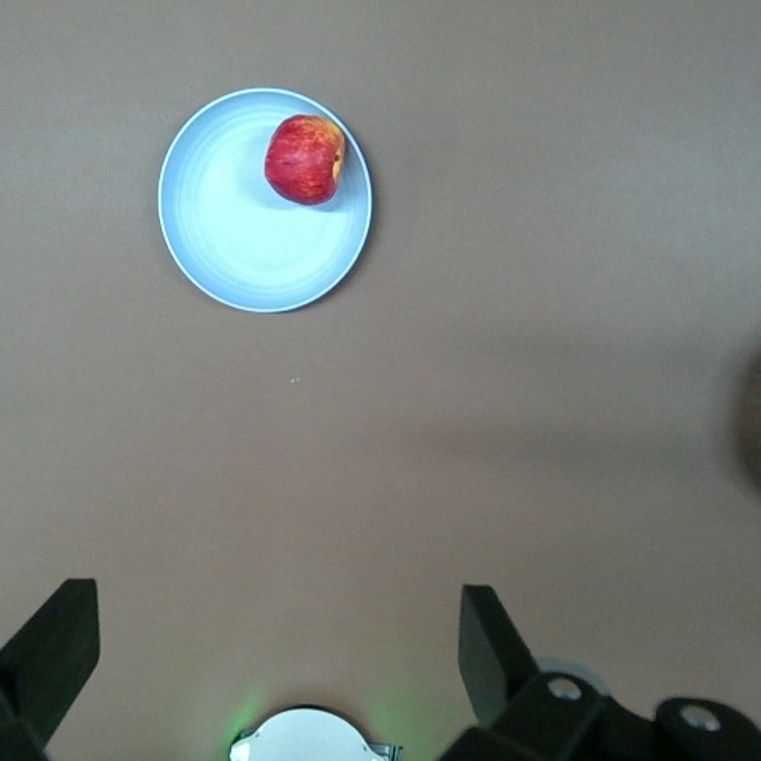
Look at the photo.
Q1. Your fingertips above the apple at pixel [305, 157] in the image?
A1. No.

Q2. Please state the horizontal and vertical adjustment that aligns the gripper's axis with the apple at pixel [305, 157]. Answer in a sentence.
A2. In the end effector's frame, pointing the fingers straight at the apple at pixel [305, 157] calls for a shift of 2 millimetres to the left and 220 millimetres up.

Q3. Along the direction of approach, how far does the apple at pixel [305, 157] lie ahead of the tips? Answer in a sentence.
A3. The along-axis distance from the fingertips to the apple at pixel [305, 157] works out to 359 millimetres.

